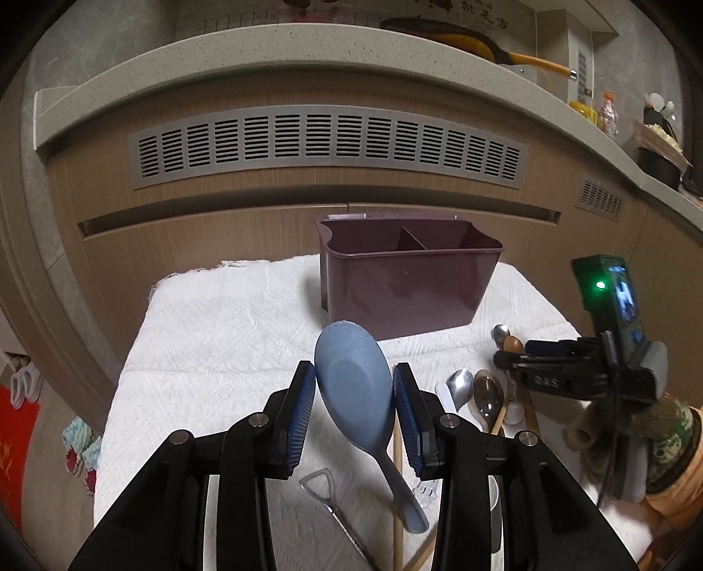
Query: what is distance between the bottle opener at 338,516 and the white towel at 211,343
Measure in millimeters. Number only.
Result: 200
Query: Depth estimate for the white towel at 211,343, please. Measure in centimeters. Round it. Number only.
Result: 25
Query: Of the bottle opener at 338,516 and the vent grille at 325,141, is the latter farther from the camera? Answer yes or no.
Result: yes
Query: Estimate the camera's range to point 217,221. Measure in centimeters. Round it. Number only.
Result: 31
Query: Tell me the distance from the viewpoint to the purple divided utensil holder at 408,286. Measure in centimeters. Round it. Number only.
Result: 24
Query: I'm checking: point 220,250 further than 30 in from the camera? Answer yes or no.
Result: no
